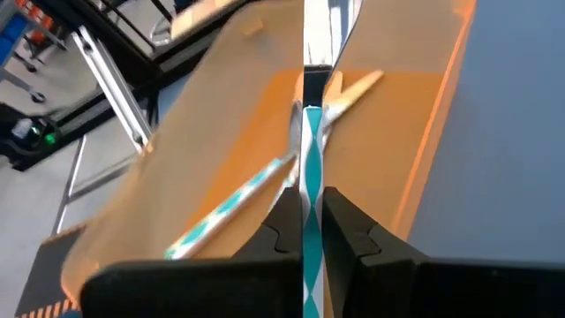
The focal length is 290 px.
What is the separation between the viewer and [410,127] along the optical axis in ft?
0.667

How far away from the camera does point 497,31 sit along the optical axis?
8.50 inches

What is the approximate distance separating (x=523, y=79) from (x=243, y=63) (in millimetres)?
216

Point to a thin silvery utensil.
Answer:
(310, 159)

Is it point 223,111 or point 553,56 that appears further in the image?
point 223,111

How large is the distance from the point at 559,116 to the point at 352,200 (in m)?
0.132

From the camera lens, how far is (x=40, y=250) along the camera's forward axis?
1857 mm

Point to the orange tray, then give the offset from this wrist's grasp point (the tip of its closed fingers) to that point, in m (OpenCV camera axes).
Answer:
(238, 132), offset (-0.050, -0.041, 0.166)

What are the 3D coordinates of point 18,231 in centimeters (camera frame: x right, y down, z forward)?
(-195.1, 56.4, 211.4)

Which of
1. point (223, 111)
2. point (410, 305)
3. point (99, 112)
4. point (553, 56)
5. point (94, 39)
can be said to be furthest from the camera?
point (99, 112)

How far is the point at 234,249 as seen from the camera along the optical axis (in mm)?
216

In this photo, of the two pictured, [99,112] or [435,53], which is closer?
[435,53]

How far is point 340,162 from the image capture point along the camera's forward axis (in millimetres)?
213

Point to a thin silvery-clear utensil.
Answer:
[310,181]

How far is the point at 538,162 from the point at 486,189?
0.102 ft

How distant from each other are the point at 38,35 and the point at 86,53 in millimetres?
4493

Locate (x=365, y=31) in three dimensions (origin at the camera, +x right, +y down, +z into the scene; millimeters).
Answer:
(64, -95, 215)

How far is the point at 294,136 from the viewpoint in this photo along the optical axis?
24.3 centimetres

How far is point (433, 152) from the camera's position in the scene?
190mm

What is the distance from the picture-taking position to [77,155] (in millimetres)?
2332
